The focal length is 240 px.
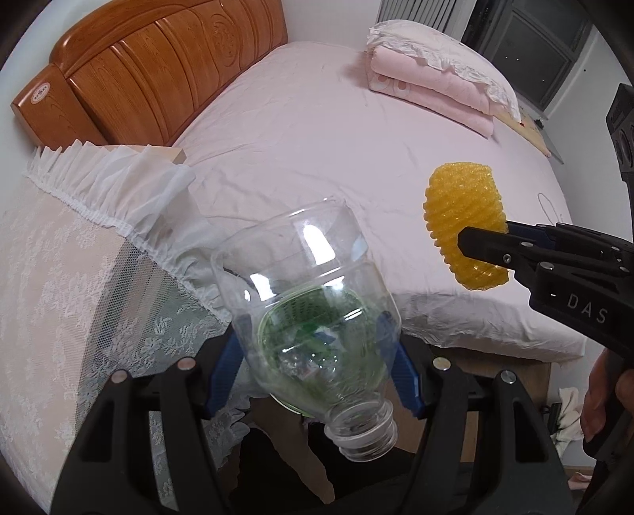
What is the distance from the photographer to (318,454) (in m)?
0.567

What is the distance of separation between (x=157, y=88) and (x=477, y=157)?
115.9 cm

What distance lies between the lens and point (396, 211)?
601mm

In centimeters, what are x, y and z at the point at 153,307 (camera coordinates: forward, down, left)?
(23.0, 5.5, 18.0)

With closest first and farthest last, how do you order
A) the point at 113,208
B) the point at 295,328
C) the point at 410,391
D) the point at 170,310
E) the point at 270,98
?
the point at 410,391, the point at 295,328, the point at 113,208, the point at 170,310, the point at 270,98

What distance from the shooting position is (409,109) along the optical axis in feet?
2.732

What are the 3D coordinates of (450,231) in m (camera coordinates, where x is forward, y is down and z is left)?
(0.134, -0.016, -0.085)

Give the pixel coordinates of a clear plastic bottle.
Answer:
[313, 317]

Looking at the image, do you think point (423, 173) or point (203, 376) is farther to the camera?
point (423, 173)

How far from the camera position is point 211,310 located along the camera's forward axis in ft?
1.082

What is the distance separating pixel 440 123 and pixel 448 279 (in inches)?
28.92

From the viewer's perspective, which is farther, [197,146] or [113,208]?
[197,146]

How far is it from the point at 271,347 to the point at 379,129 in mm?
846

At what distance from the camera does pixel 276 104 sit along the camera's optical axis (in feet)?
2.471

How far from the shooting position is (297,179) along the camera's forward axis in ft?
2.013

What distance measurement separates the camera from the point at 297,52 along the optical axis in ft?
3.290

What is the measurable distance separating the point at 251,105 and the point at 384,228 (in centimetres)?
64.4

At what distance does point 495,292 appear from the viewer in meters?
0.523
